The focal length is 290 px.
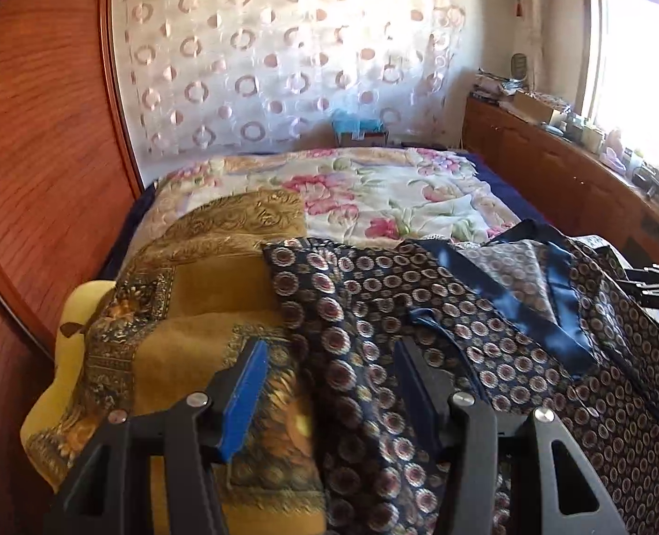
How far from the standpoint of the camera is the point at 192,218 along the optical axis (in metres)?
0.26

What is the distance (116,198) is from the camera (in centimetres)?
71.2

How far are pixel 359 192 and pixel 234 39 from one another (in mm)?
1280

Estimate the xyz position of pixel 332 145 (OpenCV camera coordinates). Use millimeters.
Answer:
(21, -821, 1805)

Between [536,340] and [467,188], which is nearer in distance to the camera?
[536,340]

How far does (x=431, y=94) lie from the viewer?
5.329 ft

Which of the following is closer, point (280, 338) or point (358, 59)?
point (280, 338)

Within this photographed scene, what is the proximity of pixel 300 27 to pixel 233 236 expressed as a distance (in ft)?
5.65

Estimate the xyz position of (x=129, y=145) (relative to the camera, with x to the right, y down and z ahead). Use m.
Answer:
(-0.706, -0.435, 0.766)

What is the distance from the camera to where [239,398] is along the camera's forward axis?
3.10 inches

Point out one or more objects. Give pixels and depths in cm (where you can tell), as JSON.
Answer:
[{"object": "floral quilt", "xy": [381, 193], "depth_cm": 94.0}, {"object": "gold patterned blanket", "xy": [203, 315], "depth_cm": 15.6}, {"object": "wood panel wall", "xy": [30, 146]}]

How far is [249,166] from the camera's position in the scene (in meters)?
1.07

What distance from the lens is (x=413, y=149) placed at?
1216mm

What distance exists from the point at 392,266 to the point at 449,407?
19.2 centimetres

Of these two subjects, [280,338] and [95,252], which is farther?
[95,252]

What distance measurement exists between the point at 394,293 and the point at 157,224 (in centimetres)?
77.8

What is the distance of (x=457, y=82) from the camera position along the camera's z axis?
1588 millimetres

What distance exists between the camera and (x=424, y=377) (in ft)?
0.28
